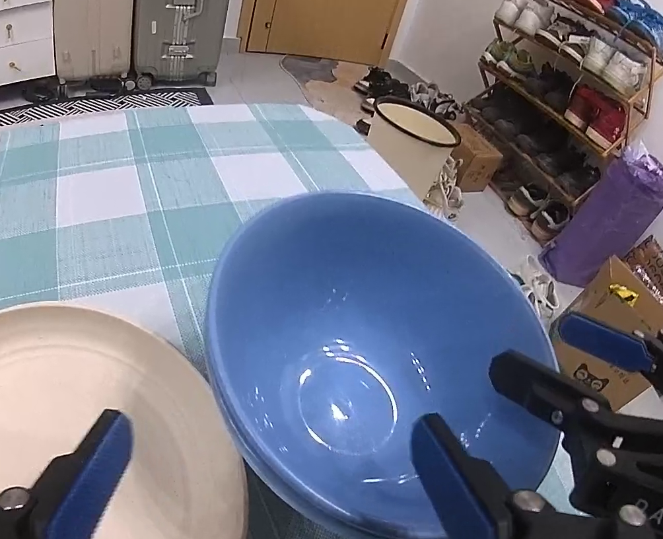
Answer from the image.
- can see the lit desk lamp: False.
- lens-to-checked tablecloth at pixel (31, 221) distance: 30 centimeters.
